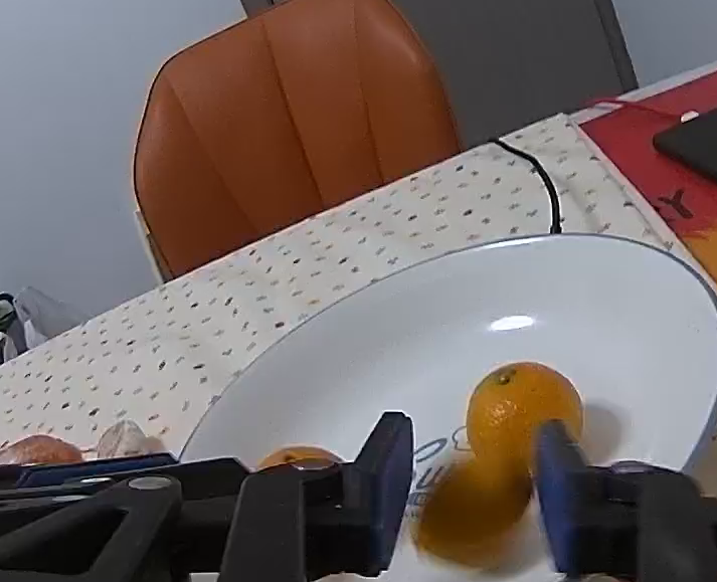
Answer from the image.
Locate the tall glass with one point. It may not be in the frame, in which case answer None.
None
